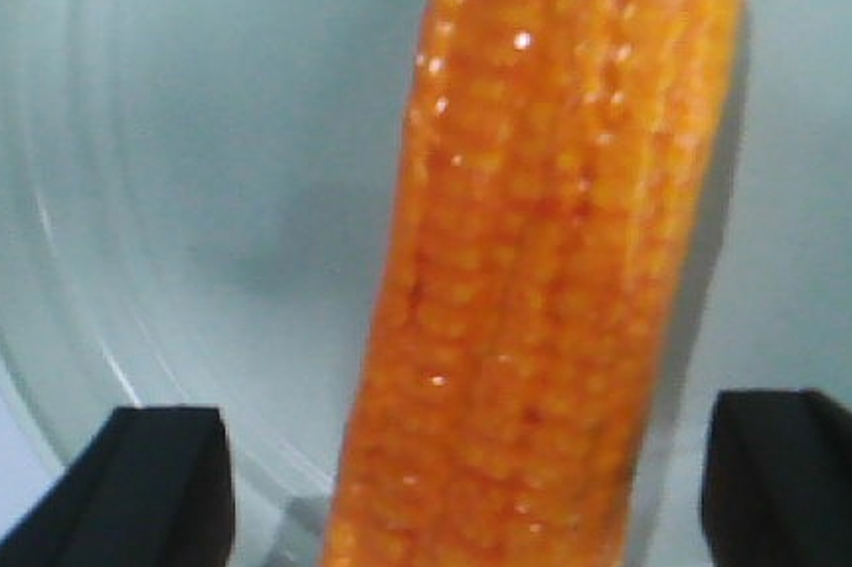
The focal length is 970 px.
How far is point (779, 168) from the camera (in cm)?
14.5
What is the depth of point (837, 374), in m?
0.145
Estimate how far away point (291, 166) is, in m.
0.161
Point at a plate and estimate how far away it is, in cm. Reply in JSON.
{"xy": [117, 151], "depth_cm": 16.7}
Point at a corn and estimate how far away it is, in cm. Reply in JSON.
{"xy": [560, 251], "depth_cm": 11.6}
